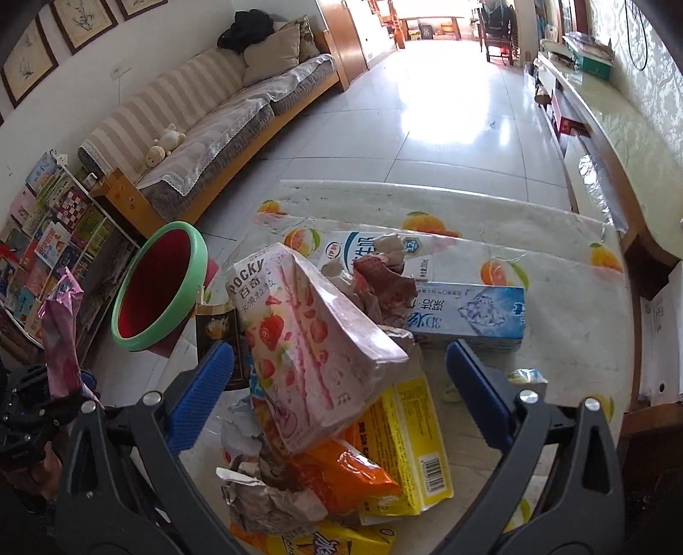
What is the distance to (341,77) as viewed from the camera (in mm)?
1745

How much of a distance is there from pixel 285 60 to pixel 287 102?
1.517 ft

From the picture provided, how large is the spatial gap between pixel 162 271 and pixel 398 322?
50.5 centimetres

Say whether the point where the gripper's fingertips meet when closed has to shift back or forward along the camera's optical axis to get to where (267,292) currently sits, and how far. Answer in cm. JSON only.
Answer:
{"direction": "forward", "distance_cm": 4.3}

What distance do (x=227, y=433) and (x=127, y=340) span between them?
24.7 cm

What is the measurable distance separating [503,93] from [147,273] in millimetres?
2162

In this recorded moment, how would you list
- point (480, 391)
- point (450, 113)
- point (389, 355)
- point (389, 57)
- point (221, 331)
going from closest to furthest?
point (480, 391)
point (389, 355)
point (221, 331)
point (450, 113)
point (389, 57)

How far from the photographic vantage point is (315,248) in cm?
32.1

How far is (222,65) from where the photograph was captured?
1.341 m

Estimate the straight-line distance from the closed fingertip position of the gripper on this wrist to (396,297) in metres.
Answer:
0.058

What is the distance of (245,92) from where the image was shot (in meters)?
1.403

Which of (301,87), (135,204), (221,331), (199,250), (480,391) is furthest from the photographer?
(301,87)

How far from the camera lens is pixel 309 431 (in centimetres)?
11.1

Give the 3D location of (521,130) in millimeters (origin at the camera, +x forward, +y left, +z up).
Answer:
(1008, -963, 728)

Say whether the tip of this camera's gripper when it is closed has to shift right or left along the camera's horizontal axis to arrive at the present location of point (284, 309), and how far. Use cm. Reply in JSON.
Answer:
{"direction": "left", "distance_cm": 3.5}

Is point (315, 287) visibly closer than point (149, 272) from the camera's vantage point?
Yes

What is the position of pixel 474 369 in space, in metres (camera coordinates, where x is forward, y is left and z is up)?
(0.082, -0.050, -0.037)

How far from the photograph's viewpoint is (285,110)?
133.7 centimetres

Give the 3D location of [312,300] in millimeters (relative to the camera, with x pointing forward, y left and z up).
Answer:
(154, 16, -19)

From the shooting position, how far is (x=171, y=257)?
18.10 inches

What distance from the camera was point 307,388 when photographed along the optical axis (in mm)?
123

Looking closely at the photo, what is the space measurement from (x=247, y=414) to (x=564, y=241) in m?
0.369

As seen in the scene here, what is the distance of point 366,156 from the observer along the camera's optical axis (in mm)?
1168

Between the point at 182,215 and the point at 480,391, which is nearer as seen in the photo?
the point at 480,391

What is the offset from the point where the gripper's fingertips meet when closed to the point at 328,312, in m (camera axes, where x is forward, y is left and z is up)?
(0.010, 0.007, 0.012)

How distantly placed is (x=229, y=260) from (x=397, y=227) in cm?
23.7

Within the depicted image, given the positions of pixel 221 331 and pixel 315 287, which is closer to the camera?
pixel 315 287
